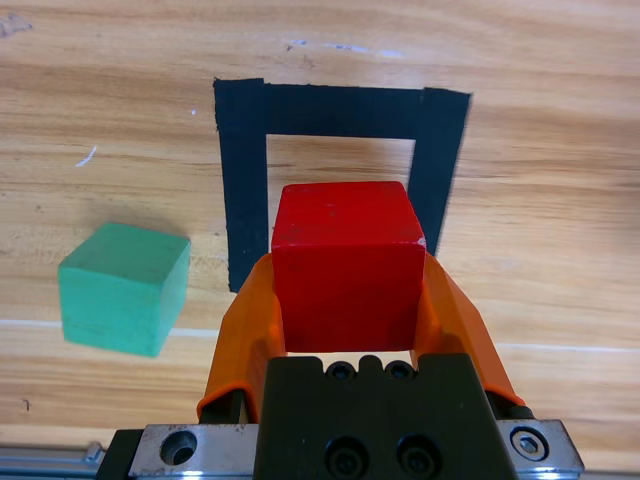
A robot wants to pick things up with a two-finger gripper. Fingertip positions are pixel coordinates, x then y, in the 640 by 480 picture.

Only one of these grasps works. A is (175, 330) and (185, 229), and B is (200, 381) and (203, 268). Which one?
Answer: A

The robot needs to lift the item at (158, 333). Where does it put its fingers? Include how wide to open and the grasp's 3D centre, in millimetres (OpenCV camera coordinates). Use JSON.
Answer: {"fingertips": [[54, 211], [225, 288]], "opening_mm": 82, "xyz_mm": [-81, 4, 181]}

